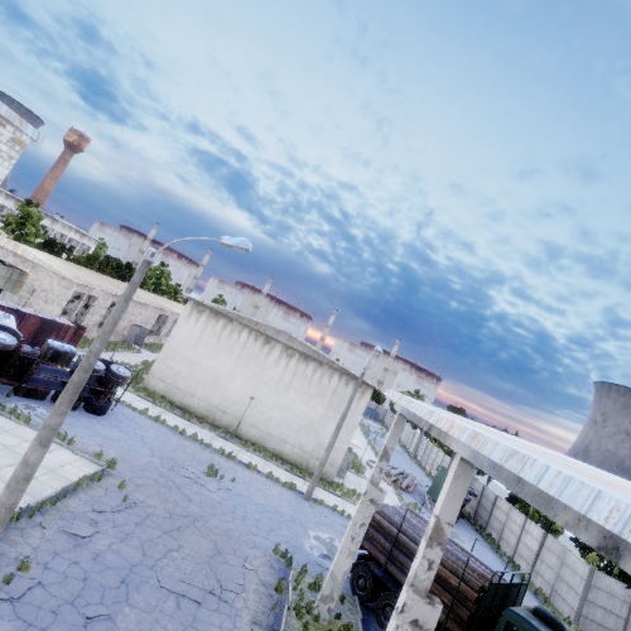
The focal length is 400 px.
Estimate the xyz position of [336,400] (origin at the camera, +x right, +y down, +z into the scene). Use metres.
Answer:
(1.72, 6.57, 32.05)

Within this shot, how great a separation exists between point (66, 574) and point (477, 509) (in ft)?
135

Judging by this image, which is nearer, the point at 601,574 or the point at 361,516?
the point at 361,516

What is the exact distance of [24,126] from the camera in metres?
15.5

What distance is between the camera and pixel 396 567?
1673 cm

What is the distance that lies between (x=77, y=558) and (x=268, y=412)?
64.4 feet

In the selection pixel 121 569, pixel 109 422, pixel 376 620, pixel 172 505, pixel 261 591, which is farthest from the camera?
pixel 109 422

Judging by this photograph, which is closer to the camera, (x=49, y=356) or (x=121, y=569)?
(x=121, y=569)

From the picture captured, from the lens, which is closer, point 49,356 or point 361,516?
point 361,516

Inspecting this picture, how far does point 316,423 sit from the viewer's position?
3191 centimetres

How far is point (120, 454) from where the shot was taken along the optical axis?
66.7ft

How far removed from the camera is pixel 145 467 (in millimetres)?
20280

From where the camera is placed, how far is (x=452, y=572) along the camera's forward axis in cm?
1517

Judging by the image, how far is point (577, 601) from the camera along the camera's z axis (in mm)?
26518

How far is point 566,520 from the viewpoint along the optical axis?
15.5ft

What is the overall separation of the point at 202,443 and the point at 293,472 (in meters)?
6.97

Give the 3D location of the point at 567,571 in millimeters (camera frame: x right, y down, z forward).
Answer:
(17339, 17439, 28269)

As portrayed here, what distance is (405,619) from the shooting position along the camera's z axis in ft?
27.7

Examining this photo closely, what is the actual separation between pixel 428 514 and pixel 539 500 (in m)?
35.7

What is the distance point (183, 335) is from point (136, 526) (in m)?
18.7

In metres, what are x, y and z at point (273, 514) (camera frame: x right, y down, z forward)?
(-2.11, 10.20, 21.85)

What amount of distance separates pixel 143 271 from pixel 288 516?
54.0 feet

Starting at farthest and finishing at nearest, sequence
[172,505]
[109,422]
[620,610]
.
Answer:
1. [620,610]
2. [109,422]
3. [172,505]
